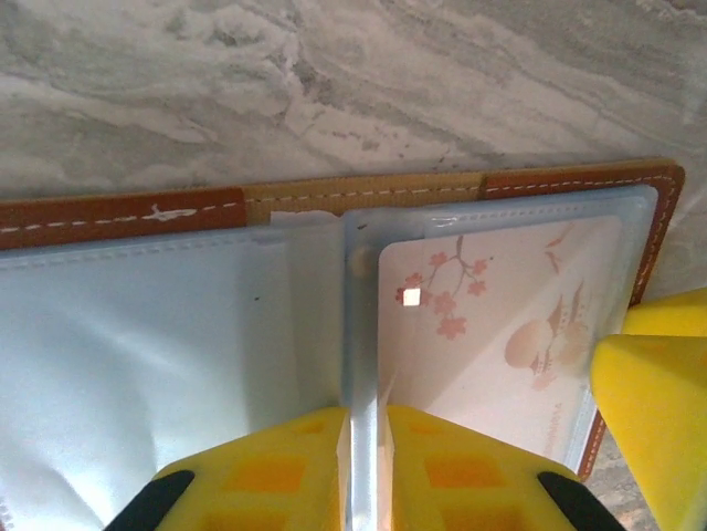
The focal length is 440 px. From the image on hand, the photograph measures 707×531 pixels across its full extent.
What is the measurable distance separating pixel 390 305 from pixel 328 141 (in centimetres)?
3.4

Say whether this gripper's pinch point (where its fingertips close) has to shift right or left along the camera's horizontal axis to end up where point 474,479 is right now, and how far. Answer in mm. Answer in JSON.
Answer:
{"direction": "right", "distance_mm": 17}

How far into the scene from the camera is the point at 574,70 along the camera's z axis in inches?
3.30

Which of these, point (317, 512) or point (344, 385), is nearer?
point (317, 512)

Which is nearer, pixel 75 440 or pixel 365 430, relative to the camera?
pixel 75 440

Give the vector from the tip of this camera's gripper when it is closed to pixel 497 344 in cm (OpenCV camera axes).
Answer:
(3.1, -1.7, 0.7)

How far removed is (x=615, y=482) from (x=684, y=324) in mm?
89

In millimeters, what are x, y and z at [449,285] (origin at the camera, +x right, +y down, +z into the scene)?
(18, 4, 89)

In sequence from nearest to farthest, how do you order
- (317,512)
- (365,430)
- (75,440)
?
(317,512) → (75,440) → (365,430)

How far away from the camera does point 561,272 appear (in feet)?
0.322

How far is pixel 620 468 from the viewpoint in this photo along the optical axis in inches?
6.28

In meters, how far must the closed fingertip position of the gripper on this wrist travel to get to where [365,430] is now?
0.004

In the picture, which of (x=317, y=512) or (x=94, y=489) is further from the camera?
(x=94, y=489)

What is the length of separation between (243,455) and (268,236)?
0.117ft

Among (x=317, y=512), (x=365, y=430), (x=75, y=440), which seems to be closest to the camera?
(x=317, y=512)

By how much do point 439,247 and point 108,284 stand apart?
5.8 cm

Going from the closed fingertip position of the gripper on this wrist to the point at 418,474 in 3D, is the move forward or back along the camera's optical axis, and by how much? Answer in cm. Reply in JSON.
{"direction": "back", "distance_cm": 3.0}

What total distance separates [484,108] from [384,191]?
0.025m

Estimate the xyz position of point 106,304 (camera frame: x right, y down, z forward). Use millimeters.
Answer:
(-40, 6, 68)

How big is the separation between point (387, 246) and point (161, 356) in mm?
45

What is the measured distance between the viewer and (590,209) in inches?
3.68

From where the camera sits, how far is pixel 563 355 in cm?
10.9

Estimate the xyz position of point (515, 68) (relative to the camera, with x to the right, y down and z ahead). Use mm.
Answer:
(29, -37, 80)

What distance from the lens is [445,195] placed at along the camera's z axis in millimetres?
84

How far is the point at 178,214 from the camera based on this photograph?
2.70 inches

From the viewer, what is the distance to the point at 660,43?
0.088 metres

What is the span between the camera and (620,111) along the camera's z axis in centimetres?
9.2
